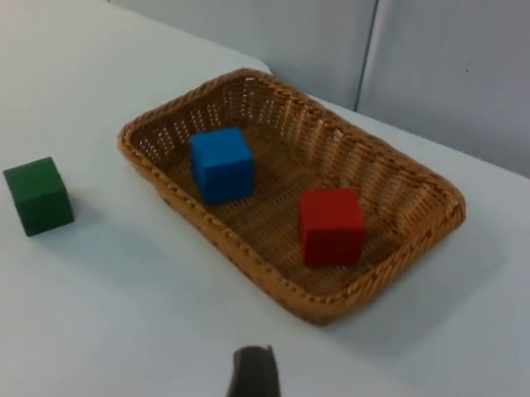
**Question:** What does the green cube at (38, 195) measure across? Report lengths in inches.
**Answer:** 2 inches

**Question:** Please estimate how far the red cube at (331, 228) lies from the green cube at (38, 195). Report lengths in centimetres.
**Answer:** 27 centimetres

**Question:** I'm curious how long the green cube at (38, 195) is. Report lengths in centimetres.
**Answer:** 7 centimetres

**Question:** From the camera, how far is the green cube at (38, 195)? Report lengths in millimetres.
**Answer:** 575 millimetres

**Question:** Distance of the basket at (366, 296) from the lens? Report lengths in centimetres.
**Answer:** 47 centimetres

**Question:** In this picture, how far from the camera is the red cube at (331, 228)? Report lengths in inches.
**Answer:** 21 inches

